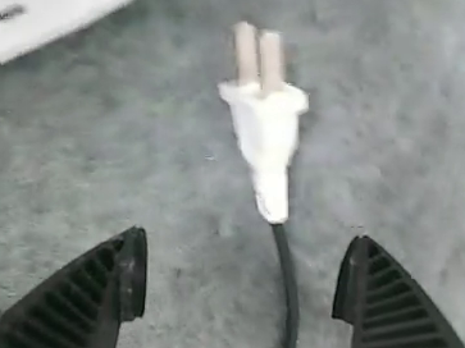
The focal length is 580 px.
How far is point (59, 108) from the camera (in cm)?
15.6
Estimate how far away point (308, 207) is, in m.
0.170
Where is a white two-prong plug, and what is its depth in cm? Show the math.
Pixel: (267, 105)
Edge pixels: (235, 131), (306, 108)
Span in the image = √((306 − 235)² + (131 − 108)²) = 75 px
Real span ≈ 2.0 cm
Distance from the camera = focal length × real span / span in the image = 580 × 2.0 / 75 = 15.5 cm
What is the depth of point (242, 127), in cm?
15.7
